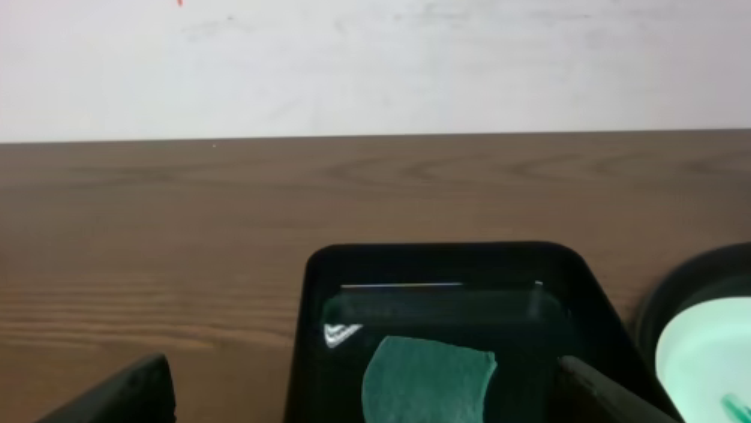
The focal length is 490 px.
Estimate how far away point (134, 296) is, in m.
0.370
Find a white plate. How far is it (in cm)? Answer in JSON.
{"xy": [744, 348], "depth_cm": 29.8}
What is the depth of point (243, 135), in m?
0.620
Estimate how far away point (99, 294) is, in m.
0.371
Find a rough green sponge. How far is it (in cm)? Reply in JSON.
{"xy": [427, 375], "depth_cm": 25.8}
